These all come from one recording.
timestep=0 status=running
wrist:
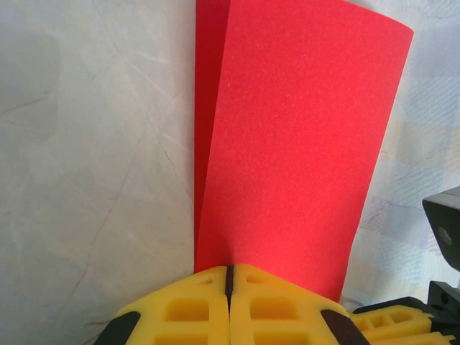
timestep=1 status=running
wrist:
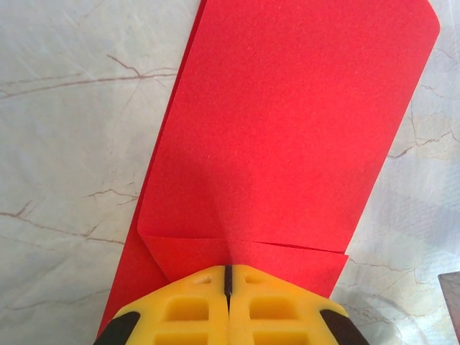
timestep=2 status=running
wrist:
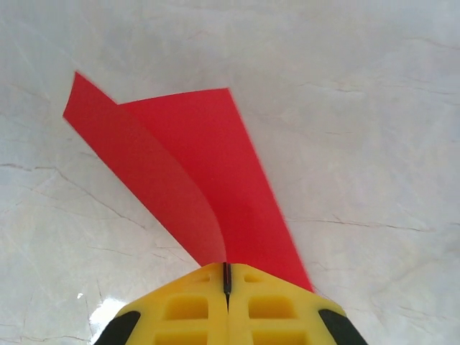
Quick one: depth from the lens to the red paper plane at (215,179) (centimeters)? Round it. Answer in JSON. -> {"answer_cm": 16}
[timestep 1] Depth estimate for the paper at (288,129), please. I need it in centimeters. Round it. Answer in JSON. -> {"answer_cm": 9}
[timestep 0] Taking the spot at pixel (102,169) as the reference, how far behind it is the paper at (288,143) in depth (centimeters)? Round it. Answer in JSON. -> {"answer_cm": 3}
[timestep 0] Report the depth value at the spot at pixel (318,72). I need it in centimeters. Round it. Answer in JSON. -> {"answer_cm": 9}
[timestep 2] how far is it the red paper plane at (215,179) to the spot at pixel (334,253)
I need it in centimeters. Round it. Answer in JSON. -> {"answer_cm": 8}
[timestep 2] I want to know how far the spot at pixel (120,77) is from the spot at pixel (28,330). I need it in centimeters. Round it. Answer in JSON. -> {"answer_cm": 15}
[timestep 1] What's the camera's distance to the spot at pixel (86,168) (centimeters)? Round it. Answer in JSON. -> {"answer_cm": 6}
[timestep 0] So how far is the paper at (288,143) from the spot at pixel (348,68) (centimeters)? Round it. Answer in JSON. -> {"answer_cm": 4}
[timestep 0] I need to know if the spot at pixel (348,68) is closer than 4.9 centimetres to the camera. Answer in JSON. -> {"answer": false}
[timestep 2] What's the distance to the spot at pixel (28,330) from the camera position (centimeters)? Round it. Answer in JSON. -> {"answer_cm": 15}
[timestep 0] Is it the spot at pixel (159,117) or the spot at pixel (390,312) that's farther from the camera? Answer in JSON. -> {"answer": "spot at pixel (390,312)"}
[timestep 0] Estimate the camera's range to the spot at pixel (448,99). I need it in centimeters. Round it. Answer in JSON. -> {"answer_cm": 21}
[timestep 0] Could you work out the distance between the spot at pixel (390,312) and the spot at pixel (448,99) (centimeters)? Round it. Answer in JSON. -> {"answer_cm": 16}
